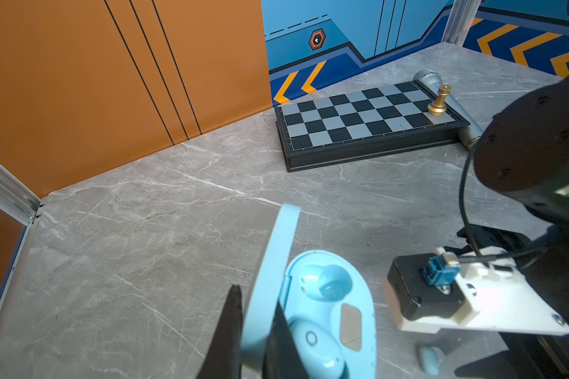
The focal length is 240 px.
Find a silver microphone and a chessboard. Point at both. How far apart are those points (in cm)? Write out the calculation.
Silver microphone: pixel (428, 79), depth ≈ 50.2 cm
Chessboard: pixel (379, 121), depth ≈ 44.5 cm
Difference in the image plane ≈ 16.5 cm
Depth difference = 50.2 - 44.5 = 5.7 cm
Total distance = sqrt(difference in the image plane^2 + depth difference^2) = sqrt(16.5^2 + 5.7^2) = 17.5 cm
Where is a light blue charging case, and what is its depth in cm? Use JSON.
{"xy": [322, 293], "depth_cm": 10.8}
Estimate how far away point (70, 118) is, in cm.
47.6
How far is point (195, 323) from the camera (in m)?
0.303
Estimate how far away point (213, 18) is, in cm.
46.9
